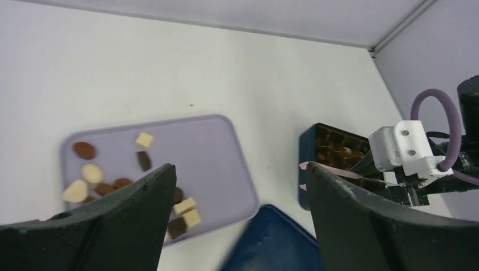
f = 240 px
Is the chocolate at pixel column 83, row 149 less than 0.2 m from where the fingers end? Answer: No
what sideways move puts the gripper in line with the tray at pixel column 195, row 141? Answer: Around 0.091 m to the left.
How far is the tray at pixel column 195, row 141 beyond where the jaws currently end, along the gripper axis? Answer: 0.218 m from the fingertips.
